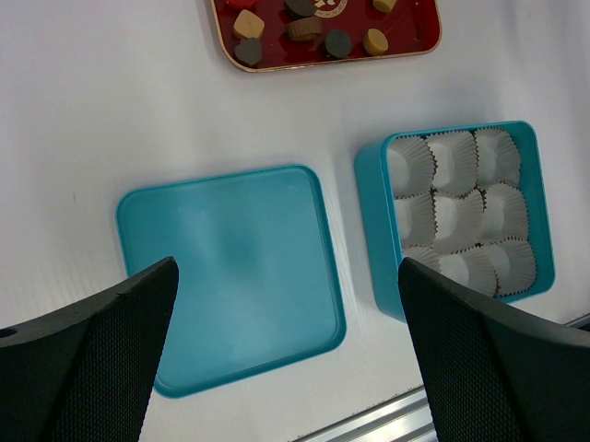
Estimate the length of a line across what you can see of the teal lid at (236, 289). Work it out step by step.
Real size: about 18.8 cm
Endpoints: (213, 178), (254, 375)
Size in pixels = sqrt((254 - 213)^2 + (375 - 178)^2) = 201 px
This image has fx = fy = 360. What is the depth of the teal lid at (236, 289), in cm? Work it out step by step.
Distance from the camera = focal length * real size / size in pixels = 360 * 18.8 / 201 = 33.7 cm
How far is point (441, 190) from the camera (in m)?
0.37
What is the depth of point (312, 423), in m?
0.36
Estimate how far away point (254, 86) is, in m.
0.34
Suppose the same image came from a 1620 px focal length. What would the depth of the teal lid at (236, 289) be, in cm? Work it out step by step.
Distance from the camera = focal length * real size / size in pixels = 1620 * 18.8 / 201 = 151.5 cm
